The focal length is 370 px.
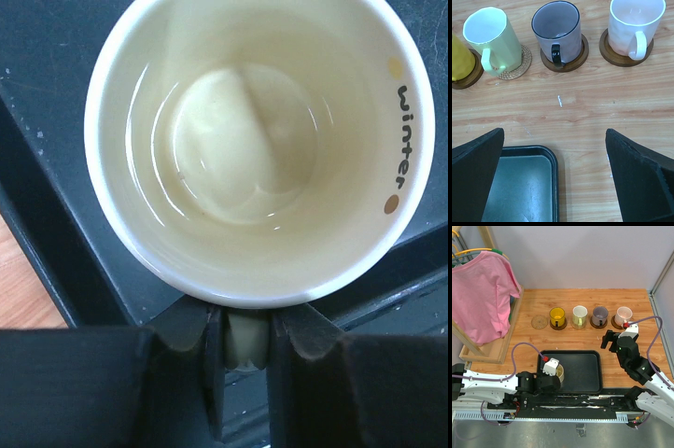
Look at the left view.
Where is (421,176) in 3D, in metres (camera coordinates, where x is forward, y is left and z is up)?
(0.087, -0.049, 0.012)

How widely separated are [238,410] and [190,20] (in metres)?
0.19

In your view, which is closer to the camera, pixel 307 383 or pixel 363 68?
pixel 307 383

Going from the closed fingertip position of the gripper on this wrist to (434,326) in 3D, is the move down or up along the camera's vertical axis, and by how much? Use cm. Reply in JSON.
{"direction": "down", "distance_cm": 3.7}

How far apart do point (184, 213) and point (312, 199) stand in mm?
45

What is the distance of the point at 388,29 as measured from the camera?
85mm

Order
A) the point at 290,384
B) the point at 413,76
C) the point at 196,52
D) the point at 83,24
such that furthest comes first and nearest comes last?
the point at 83,24 > the point at 196,52 > the point at 413,76 > the point at 290,384

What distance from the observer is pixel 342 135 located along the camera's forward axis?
11.8cm

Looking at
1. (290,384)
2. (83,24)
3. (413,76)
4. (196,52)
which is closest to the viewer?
(290,384)

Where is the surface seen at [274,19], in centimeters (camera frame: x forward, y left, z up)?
(10.2, -1.4, 5.8)

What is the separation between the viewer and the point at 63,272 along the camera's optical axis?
168mm

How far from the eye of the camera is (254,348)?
0.328 feet

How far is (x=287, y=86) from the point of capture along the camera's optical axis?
0.413 ft

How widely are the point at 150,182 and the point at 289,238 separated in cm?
4.8

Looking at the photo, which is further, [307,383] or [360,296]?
[360,296]

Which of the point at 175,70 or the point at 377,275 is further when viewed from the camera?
the point at 377,275

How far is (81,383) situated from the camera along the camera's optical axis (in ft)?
0.10

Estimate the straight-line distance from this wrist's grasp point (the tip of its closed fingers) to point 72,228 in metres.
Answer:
0.09

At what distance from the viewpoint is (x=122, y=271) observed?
0.18 meters

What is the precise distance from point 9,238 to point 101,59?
0.13m

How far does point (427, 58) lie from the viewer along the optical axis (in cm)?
16.8

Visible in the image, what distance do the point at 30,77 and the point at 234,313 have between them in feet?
0.47

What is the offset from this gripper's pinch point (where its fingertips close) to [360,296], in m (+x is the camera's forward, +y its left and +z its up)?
(0.025, -0.057, -0.016)

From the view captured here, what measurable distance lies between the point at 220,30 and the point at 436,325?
0.18 meters

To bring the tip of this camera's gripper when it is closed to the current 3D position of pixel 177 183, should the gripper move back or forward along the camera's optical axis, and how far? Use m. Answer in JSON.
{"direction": "back", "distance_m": 0.021}

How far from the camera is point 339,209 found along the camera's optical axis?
0.11 m

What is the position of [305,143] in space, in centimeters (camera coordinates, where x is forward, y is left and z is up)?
(13.1, -3.0, 2.9)
